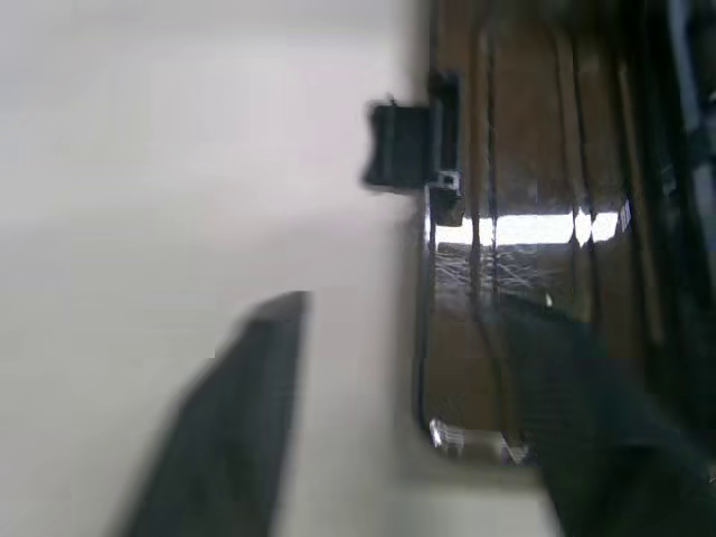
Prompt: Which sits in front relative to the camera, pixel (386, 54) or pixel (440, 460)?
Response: Pixel (440, 460).

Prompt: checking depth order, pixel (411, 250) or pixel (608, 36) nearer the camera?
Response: Pixel (411, 250).

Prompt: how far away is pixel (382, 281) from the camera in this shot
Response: 0.136 m.

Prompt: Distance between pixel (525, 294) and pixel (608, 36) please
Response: 0.108 m.

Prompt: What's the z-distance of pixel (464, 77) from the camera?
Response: 0.154 m.

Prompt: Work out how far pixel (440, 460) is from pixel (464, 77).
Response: 0.126 m.

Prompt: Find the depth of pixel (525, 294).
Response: 0.136 m.

